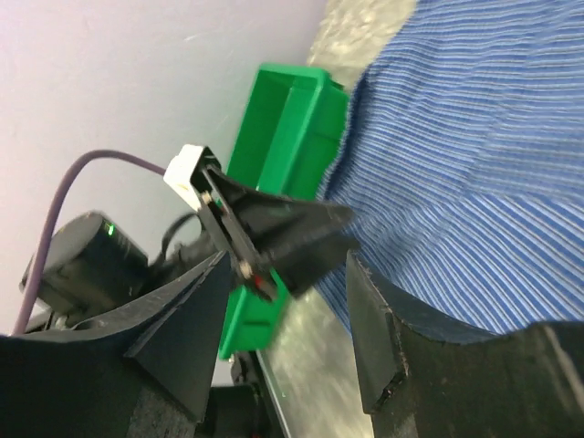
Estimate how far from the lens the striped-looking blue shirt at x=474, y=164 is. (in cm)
24.6 centimetres
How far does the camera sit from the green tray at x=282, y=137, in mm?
565 millimetres
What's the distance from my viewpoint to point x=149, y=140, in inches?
21.9 inches
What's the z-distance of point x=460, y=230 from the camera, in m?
0.239 metres
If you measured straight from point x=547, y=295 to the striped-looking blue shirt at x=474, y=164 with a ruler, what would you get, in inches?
3.9 inches
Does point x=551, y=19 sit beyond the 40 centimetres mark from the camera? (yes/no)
no
